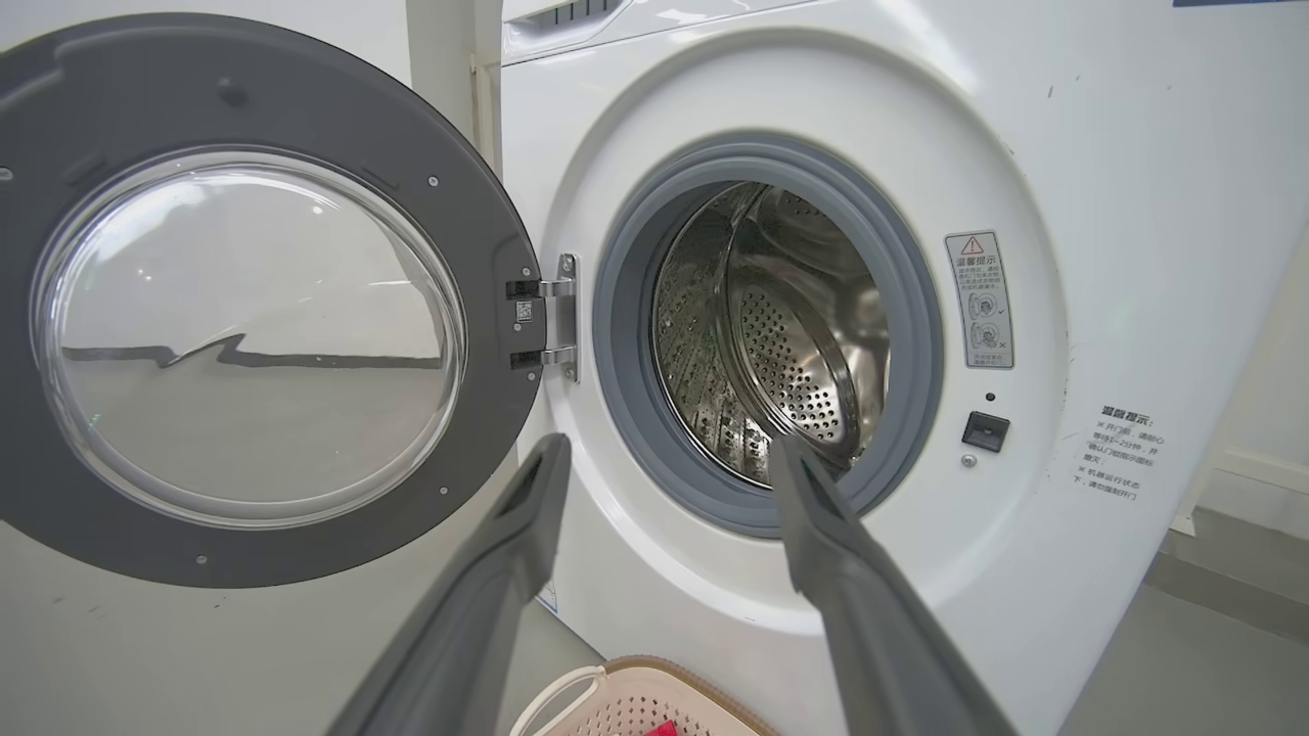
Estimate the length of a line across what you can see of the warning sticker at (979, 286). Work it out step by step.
Real size ≈ 7.9 cm
Edges: (970, 234), (993, 368)
Size in pixels = √((993 − 970)² + (368 − 234)²) = 136 px
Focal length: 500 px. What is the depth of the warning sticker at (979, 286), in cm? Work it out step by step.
Depth = focal length × real size ÷ size in pixels = 500 × 7.9 ÷ 136 = 29.0 cm
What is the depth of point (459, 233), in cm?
43.1
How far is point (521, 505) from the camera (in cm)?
8.2
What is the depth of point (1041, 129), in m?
0.238
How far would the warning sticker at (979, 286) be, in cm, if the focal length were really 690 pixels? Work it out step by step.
Depth = focal length × real size ÷ size in pixels = 690 × 7.9 ÷ 136 = 40.1 cm
